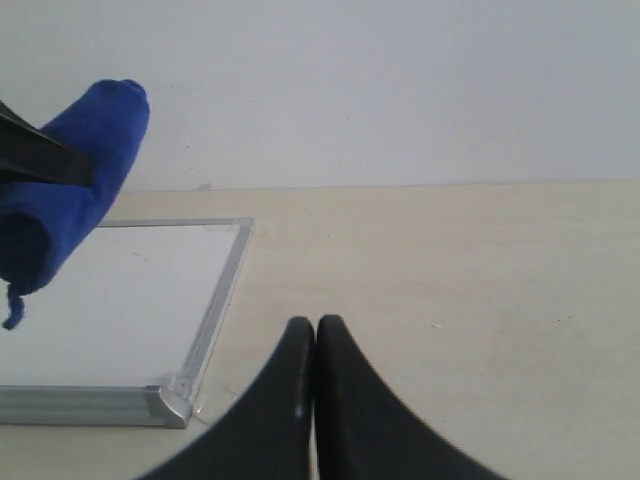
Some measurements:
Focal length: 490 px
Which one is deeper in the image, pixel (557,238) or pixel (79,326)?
pixel (557,238)
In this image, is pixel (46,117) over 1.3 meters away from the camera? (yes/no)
no
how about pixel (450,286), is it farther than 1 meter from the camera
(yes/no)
no
